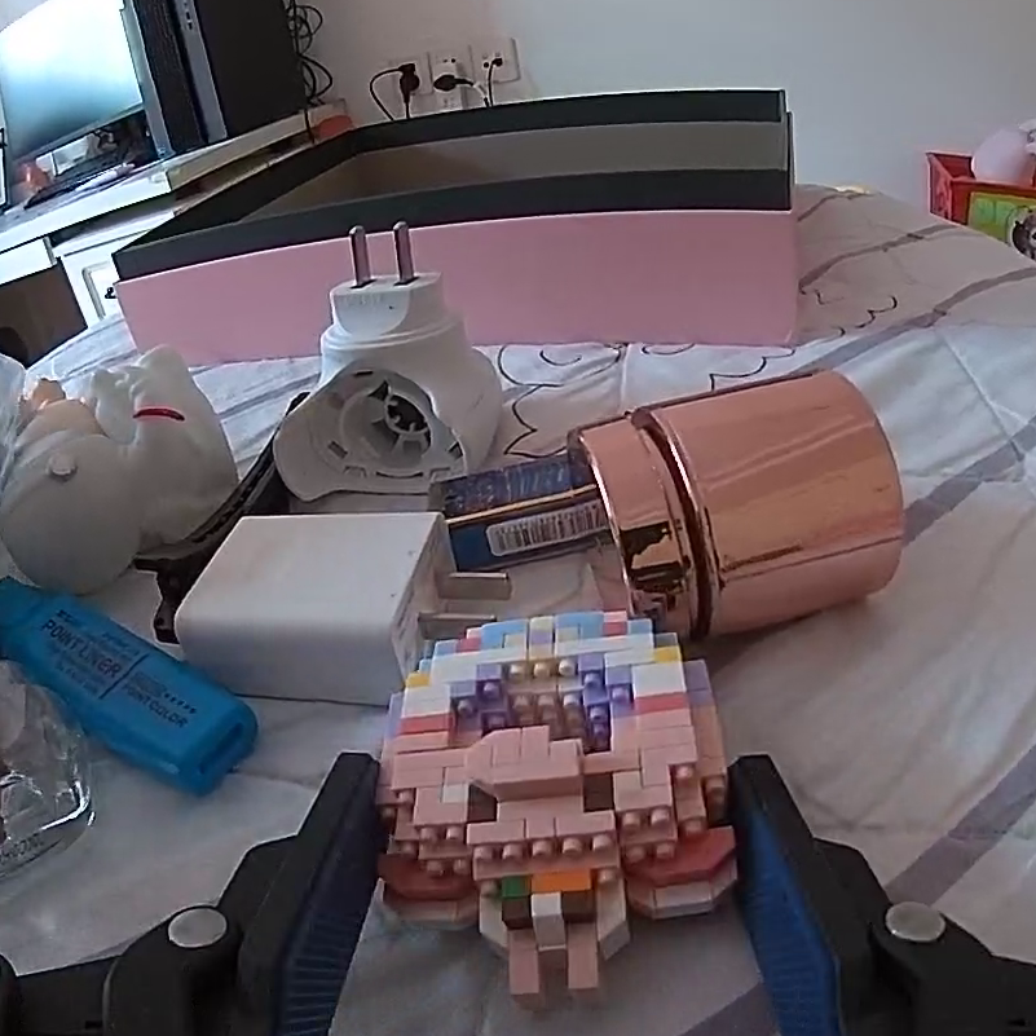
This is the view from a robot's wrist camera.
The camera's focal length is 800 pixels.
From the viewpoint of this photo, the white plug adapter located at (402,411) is 205 mm away.
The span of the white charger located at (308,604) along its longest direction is 65 mm.
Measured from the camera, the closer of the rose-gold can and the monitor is the rose-gold can.
